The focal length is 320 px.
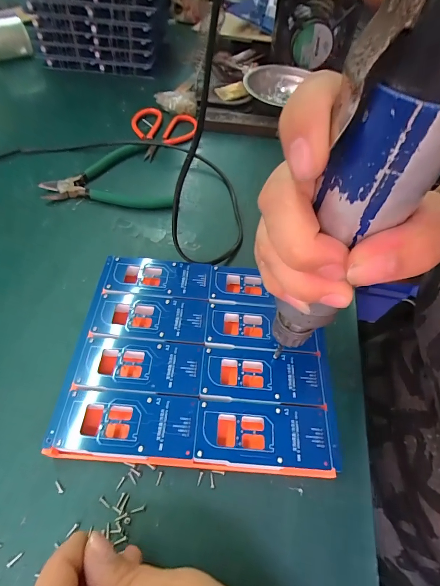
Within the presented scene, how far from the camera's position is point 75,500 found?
0.203 meters

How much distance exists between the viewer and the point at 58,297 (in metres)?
0.287

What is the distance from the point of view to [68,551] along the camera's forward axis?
147mm

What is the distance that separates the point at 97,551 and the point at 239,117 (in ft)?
1.636

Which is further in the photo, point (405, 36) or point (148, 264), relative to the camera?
point (148, 264)

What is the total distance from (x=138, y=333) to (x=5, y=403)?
0.348 ft

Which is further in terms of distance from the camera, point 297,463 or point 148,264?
point 148,264

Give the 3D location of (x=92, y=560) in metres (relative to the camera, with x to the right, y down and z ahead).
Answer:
(-0.059, 0.123, 0.148)

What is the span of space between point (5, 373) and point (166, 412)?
13.2cm

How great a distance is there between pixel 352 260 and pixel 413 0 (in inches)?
2.83

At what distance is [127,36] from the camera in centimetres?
52.3

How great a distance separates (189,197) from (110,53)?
0.366m

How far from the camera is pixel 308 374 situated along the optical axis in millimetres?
241

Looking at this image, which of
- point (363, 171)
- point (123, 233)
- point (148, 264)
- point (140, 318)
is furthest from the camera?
point (123, 233)

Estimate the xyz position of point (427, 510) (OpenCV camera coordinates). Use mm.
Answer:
(138, 145, 215)

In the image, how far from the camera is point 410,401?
0.245 metres

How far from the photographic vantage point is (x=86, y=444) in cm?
20.3

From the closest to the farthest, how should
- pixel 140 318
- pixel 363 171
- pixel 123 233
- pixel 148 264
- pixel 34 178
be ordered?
pixel 363 171, pixel 140 318, pixel 148 264, pixel 123 233, pixel 34 178

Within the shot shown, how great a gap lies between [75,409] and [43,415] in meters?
0.036

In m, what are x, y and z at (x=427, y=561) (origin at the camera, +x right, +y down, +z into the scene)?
(0.150, 0.195, 0.233)

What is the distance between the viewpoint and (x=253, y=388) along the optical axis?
0.232 meters

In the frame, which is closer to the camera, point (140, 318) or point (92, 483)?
point (92, 483)

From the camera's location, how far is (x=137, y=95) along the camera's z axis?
52.7 cm
